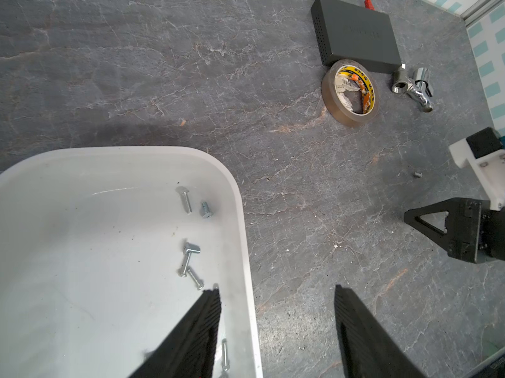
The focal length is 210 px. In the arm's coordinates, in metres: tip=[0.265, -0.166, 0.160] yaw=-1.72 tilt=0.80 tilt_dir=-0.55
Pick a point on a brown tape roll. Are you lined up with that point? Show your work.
Brown tape roll: at (346, 67)
Going straight down, the gripper lands at: (224, 269)
Error right in the picture ≈ 0.170 m
Error up in the picture ≈ 0.274 m
Picture right, in the arm's axes = (cos(yaw), sin(yaw)) = (cos(-1.72), sin(-1.72)) = (-0.149, -0.989)
Picture up, in the arm's axes = (-sin(yaw), cos(yaw)) = (0.989, -0.149)
Move = error right * picture right + error up * picture up = 0.170 * (-0.149, -0.989) + 0.274 * (0.989, -0.149) = (0.246, -0.209) m
New position = tip + move = (0.265, -0.166) + (0.246, -0.209) = (0.511, -0.375) m
Distance to move = sqrt(0.246^2 + (-0.209)^2) = 0.323 m
Lined up (within 0.02 m)? 0.323 >= 0.02, so no
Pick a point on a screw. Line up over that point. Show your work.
Screw: at (190, 272)
Going straight down, the gripper lands at: (224, 269)
Error right in the picture ≈ -0.032 m
Error up in the picture ≈ -0.002 m
Picture right, in the arm's axes = (cos(yaw), sin(yaw)) = (cos(-1.72), sin(-1.72)) = (-0.149, -0.989)
Picture up, in the arm's axes = (-sin(yaw), cos(yaw)) = (0.989, -0.149)
Move = error right * picture right + error up * picture up = -0.032 * (-0.149, -0.989) + (-0.002) * (0.989, -0.149) = (0.003, 0.032) m
New position = tip + move = (0.265, -0.166) + (0.003, 0.032) = (0.268, -0.134) m
Distance to move = sqrt(0.003^2 + 0.032^2) = 0.032 m
Lined up before the move (within 0.02 m)? 0.032 >= 0.02, so no
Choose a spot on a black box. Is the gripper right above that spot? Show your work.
Black box: at (354, 32)
Going straight down, the gripper lands at: (224, 269)
Error right in the picture ≈ 0.186 m
Error up in the picture ≈ 0.336 m
Picture right, in the arm's axes = (cos(yaw), sin(yaw)) = (cos(-1.72), sin(-1.72)) = (-0.149, -0.989)
Picture up, in the arm's axes = (-sin(yaw), cos(yaw)) = (0.989, -0.149)
Move = error right * picture right + error up * picture up = 0.186 * (-0.149, -0.989) + 0.336 * (0.989, -0.149) = (0.305, -0.234) m
New position = tip + move = (0.265, -0.166) + (0.305, -0.234) = (0.570, -0.400) m
Distance to move = sqrt(0.305^2 + (-0.234)^2) = 0.384 m
Lined up (within 0.02 m)? 0.384 >= 0.02, so no
